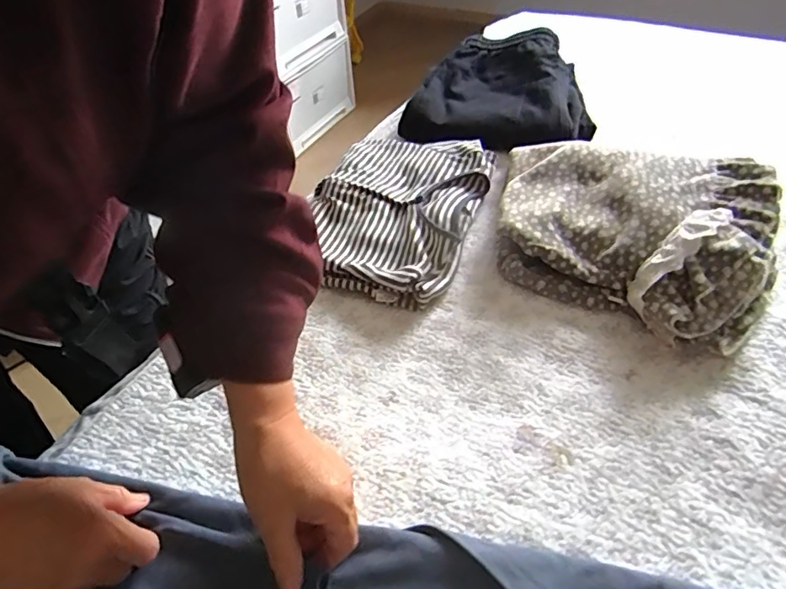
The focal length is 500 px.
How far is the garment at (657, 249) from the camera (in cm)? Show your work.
Edges: (498, 251), (775, 253)
Real size ≈ 31.4 cm
Size in the image = √((775 - 498)² + (253 - 251)²) = 277 px
Depth = focal length · real size / size in the image = 500 · 31.4 / 277 = 56.7 cm
